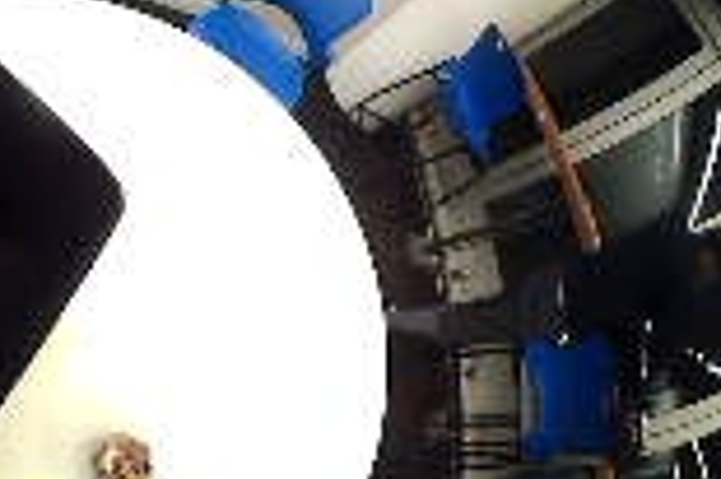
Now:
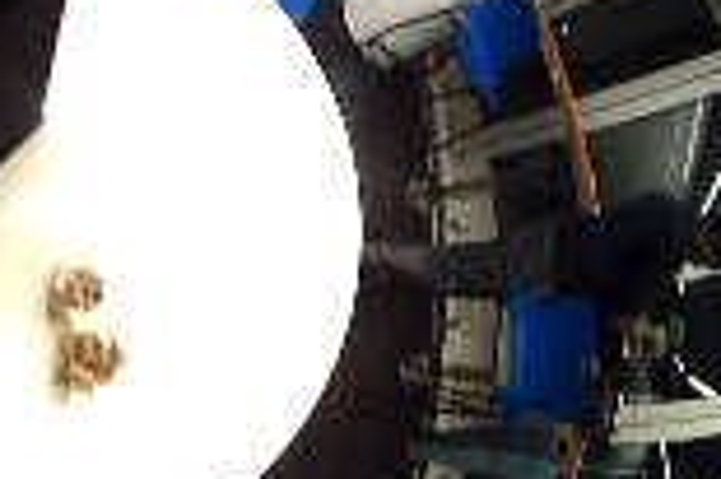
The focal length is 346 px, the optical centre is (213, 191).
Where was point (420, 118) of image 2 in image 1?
[413, 176]
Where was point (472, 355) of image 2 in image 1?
[492, 401]
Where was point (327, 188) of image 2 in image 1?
[353, 298]
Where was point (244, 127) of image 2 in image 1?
[268, 254]
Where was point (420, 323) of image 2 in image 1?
[438, 383]
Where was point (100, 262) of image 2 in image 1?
[140, 424]
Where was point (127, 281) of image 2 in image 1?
[165, 430]
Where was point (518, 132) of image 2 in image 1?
[510, 173]
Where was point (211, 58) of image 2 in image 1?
[228, 182]
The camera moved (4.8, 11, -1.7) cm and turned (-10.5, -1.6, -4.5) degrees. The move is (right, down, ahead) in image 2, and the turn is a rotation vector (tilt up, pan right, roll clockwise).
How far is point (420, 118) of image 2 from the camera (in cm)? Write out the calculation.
In image 1: (413, 176)
Lens distortion: too large to triangulate
Estimated depth ≈ 244.3 cm
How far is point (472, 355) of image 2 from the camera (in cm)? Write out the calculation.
In image 1: (492, 401)
Lens distortion: too large to triangulate
Estimated depth ≈ 190.3 cm
